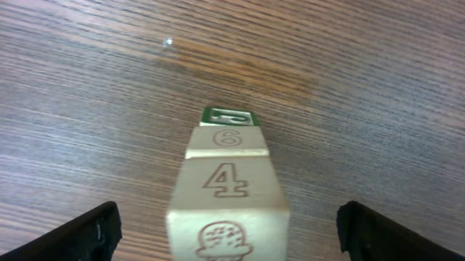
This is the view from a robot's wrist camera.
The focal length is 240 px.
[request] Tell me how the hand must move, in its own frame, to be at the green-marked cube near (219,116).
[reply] Left: 0.7 centimetres; up: 2.4 centimetres; forward: 4.5 centimetres.
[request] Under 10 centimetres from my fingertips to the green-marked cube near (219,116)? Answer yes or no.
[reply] Yes.
